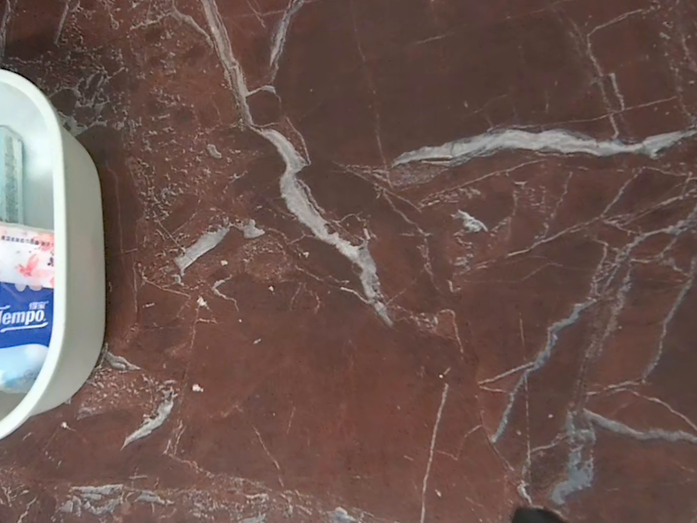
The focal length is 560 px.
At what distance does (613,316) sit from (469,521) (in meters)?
0.105

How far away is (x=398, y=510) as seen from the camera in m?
0.268

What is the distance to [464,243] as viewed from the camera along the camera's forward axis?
284mm

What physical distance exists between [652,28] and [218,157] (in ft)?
0.716

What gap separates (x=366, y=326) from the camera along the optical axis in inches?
11.03

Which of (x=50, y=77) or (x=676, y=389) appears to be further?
(x=50, y=77)

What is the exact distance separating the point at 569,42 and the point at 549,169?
0.201ft

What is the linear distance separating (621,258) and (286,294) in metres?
0.152

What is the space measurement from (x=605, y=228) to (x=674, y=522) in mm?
114

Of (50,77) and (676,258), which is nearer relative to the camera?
(676,258)

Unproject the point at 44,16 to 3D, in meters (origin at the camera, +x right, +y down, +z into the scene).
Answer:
(-0.190, -0.143, 0.314)

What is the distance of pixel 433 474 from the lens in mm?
270

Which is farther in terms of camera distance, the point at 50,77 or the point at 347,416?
the point at 50,77

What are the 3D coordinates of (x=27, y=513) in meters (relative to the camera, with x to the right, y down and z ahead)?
(-0.167, 0.122, 0.273)

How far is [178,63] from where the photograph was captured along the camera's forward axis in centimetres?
30.5

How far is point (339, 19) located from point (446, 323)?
15.9cm

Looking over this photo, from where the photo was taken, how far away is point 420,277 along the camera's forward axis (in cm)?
28.2

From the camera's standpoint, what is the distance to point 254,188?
292 millimetres

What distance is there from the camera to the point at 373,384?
0.907 feet

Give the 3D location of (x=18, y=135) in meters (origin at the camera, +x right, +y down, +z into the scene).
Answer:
(-0.185, -0.066, 0.283)

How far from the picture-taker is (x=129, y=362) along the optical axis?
282mm
